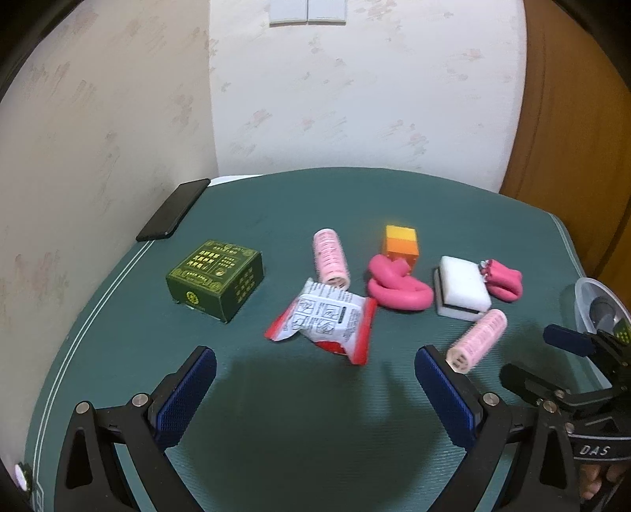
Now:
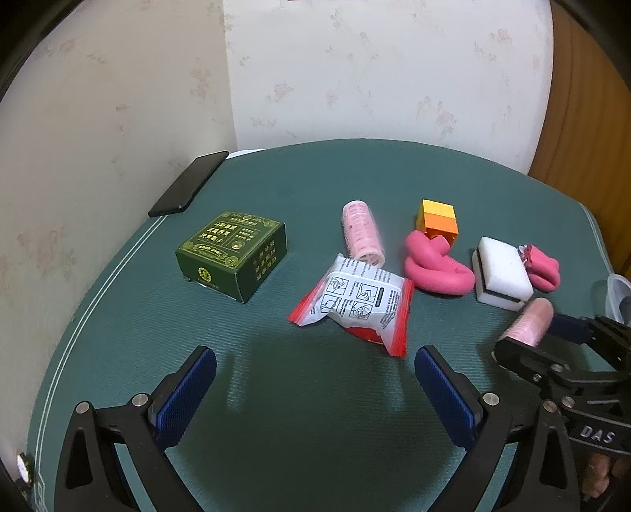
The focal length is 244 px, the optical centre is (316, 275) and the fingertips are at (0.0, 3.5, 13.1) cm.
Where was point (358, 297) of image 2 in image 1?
[324, 315]
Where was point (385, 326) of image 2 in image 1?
[347, 339]
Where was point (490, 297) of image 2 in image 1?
[449, 311]
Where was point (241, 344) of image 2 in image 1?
[225, 358]
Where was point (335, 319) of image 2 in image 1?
[305, 334]
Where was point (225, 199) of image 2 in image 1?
[208, 228]
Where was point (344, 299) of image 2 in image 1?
[312, 317]
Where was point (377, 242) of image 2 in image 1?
[342, 267]
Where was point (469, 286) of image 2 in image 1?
[427, 301]
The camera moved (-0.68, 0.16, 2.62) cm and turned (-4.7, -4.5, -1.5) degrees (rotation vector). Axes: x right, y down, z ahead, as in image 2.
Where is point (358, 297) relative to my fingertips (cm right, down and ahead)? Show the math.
Match in image 1: (324, 315)
Lens distortion: small
With the camera's turn undone = (324, 315) rotated by (4.7, 4.5, 1.5) degrees = (342, 295)
Shift in x = 342 - 358 = -16 px
Pixels from centre = 342 - 316 = 26 px
Depth = (focal length * move right - pixels from centre * move ahead) / shift = (244 * (-0.68) - 26 * 2.62) / (-16) = (-165.92 - 68.12) / (-16) = -234.04 / (-16) = 14.6 cm
Right of the camera = (x - centre x) * depth / focal length = (358 - 316) * 14.6 / 244 = 2.5 cm
Down from the camera = (y - centre y) * depth / focal length = (297 - 275) * 14.6 / 244 = 1.3 cm
From the fingertips = (right, down, depth) - fingertips = (2.5, 1.3, 14.6) - (0.0, 3.5, 13.1) = (2.5, -2.2, 1.5) cm
Between the fingers? no
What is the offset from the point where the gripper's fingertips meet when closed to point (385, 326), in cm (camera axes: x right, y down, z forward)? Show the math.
Match in image 1: (347, 339)
Lens distortion: too large to triangulate
Estimated depth ≈ 13.1 cm
Right of the camera ≈ 3.8 cm
Down from the camera ≈ 2.9 cm
From the fingertips = (right, down, depth) - fingertips = (3.8, 2.9, 13.1) - (0.0, 3.5, 13.1) = (3.8, -0.6, 0.0) cm
Between the fingers? maybe
